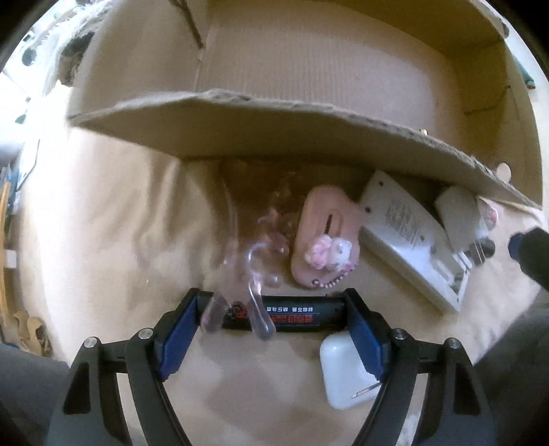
Query: From this vantage point, how far off is the pink case at (326, 240)?
Result: ~0.094 m
Query: Determine whether the white earbud case at (347, 371) or the spot at pixel (167, 159) is closer to the camera.
Result: The white earbud case at (347, 371)
Query: What's the depth to the white charger at (408, 237)?
Result: ~0.098 m
Query: Checking: how far is the spot at pixel (290, 323) from my camera right now?
Result: ~0.095 m
Query: How far is the spot at pixel (206, 290) from me, looking through this camera?
Result: ~0.113 m
